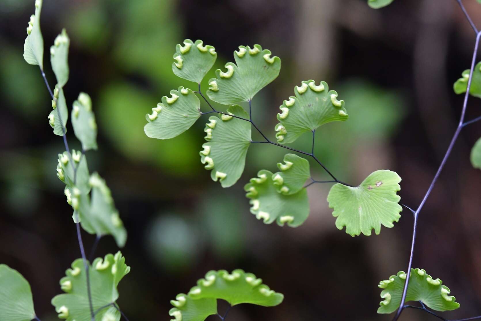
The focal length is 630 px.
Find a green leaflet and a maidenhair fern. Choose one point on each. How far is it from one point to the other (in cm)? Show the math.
Green leaflet: pixel (416, 291), depth: about 13.7 cm
Maidenhair fern: pixel (292, 125), depth: about 13.9 cm
Gap in the image plane: about 4.5 cm
Depth gap = 13.9 - 13.7 = 0.2 cm
Distance = sqrt(gap in the image plane^2 + depth gap^2) = sqrt(4.5^2 + 0.2^2) = 4.5 cm
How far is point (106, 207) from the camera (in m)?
0.105
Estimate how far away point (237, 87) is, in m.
0.139
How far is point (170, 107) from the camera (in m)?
0.139
